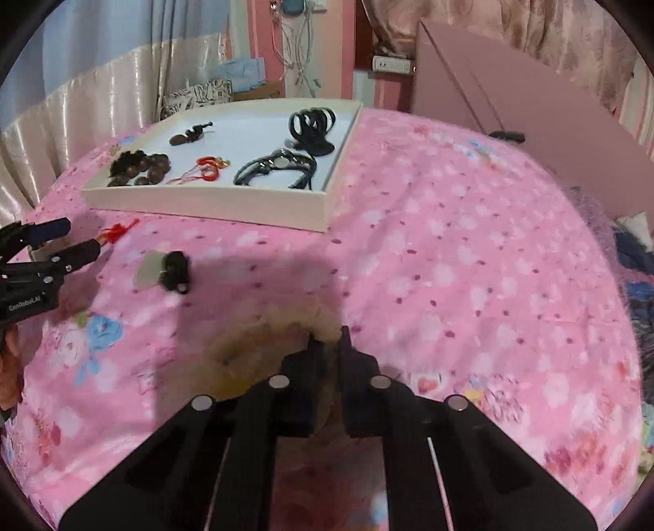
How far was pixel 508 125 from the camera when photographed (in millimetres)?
651

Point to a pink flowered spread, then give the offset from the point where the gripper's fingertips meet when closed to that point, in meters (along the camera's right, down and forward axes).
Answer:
(450, 253), offset (0.081, -0.046, 0.025)

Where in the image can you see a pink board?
(531,110)

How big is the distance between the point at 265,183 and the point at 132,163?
8.26 inches

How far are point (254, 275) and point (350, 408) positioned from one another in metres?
0.103

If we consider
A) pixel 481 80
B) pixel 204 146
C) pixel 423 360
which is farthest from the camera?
pixel 481 80

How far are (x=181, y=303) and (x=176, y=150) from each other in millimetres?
268

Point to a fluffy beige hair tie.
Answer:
(262, 339)

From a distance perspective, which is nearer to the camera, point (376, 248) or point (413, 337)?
point (413, 337)

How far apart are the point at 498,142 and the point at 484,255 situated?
0.325 metres

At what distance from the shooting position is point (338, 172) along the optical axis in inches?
6.86

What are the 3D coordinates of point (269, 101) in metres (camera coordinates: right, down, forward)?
(-0.085, -0.246, 0.305)

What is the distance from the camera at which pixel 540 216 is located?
189mm

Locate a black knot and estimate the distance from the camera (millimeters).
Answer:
(176, 269), 137 millimeters

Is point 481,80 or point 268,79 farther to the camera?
point 268,79

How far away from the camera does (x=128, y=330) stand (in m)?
0.119

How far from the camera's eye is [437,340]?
11.8 cm

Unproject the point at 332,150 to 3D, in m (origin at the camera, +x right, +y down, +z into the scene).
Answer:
(0.005, -0.123, 0.244)

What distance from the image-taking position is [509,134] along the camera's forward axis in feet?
2.159

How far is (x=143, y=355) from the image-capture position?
11.0 cm

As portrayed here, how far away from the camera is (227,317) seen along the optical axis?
0.130 meters
